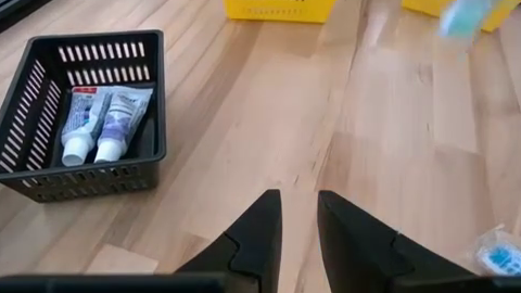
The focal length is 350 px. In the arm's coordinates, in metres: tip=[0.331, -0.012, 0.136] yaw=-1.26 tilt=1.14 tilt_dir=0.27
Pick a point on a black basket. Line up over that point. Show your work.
Black basket: pixel (105, 59)
Spot straight below the gripper: below the picture
Error right in the picture ≈ -0.154 m
Error up in the picture ≈ 0.224 m
Picture right, in the arm's axes = (cos(yaw), sin(yaw)) = (cos(-1.26), sin(-1.26)) = (0.306, -0.952)
Picture up, in the arm's axes = (-sin(yaw), cos(yaw)) = (0.952, 0.306)
Move = error right × picture right + error up × picture up = -0.154 × (0.306, -0.952) + 0.224 × (0.952, 0.306) = (0.166, 0.215) m
New position = tip + move = (0.331, -0.012) + (0.166, 0.215) = (0.497, 0.203) m
Distance to move = √(0.166² + 0.215²) = 0.272 m
Lined up before moving (within 0.02 m)? 0.272 ≥ 0.02, so no
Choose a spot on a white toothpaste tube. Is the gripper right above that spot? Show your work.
White toothpaste tube: pixel (129, 99)
Spot straight below the gripper: below the picture
Error right in the picture ≈ -0.126 m
Error up in the picture ≈ 0.190 m
Picture right, in the arm's axes = (cos(yaw), sin(yaw)) = (cos(-1.26), sin(-1.26)) = (0.306, -0.952)
Picture up, in the arm's axes = (-sin(yaw), cos(yaw)) = (0.952, 0.306)
Move = error right × picture right + error up × picture up = -0.126 × (0.306, -0.952) + 0.190 × (0.952, 0.306) = (0.142, 0.178) m
New position = tip + move = (0.331, -0.012) + (0.142, 0.178) = (0.473, 0.166) m
Distance to move = √(0.142² + 0.178²) = 0.228 m
Lined up (within 0.02 m)? 0.228 ≥ 0.02, so no
